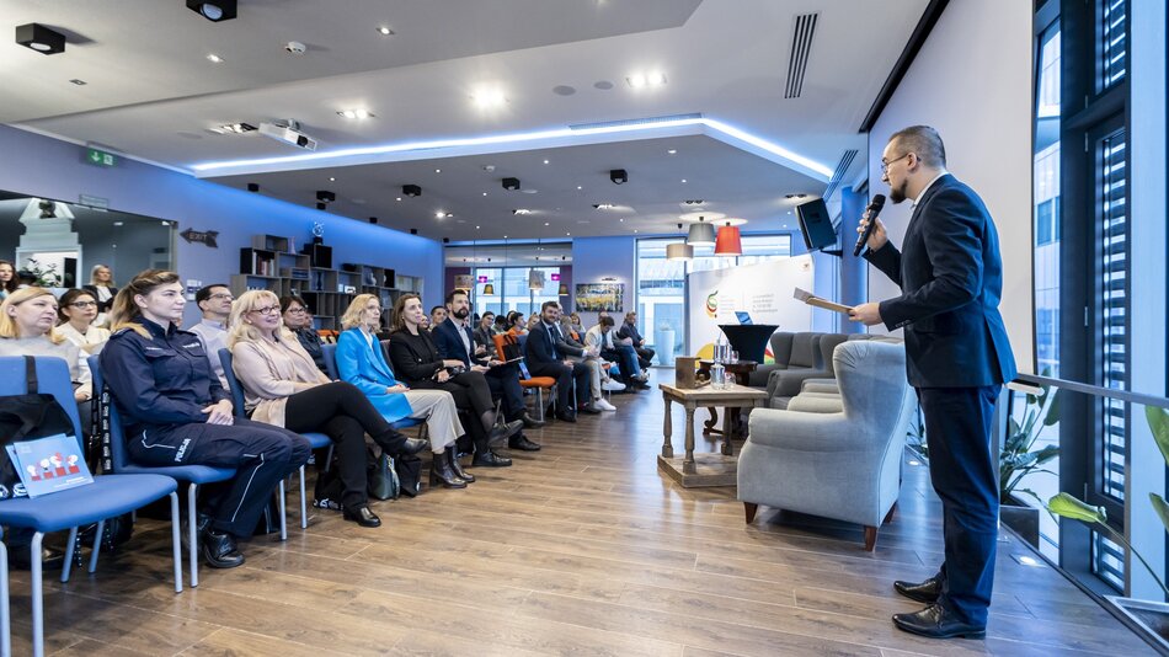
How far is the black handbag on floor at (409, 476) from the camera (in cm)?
358.4
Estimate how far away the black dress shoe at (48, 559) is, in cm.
250.0
